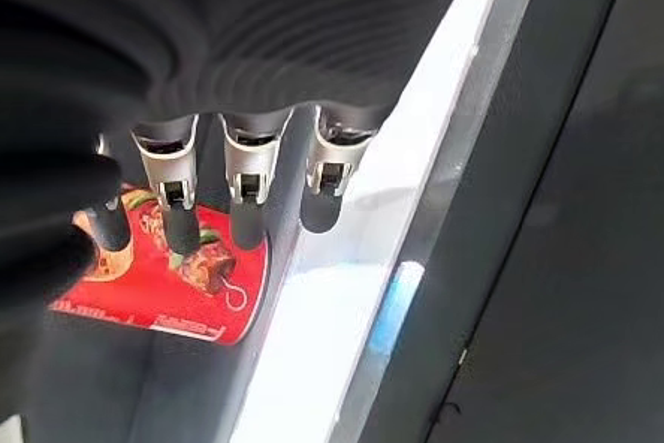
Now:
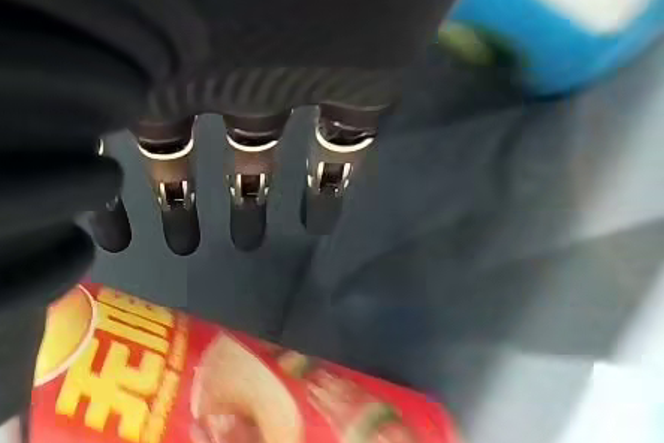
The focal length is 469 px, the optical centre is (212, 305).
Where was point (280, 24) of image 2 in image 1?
on the gripper
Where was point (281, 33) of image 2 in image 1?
on the gripper
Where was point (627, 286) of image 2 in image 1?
hidden
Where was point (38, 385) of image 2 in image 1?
out of view
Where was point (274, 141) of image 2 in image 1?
on the gripper
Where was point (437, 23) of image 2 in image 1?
on the gripper
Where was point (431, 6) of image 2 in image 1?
on the gripper
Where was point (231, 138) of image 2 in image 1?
on the gripper
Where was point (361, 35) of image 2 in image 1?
on the gripper
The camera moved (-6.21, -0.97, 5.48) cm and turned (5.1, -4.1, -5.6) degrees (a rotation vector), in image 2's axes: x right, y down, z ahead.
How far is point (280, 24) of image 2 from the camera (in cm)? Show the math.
Same point in image 1: it moves with the camera, so can't triangulate
Estimated depth ≈ 6.5 cm
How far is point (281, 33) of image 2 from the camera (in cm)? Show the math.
Same point in image 1: it moves with the camera, so can't triangulate
Estimated depth ≈ 6.6 cm
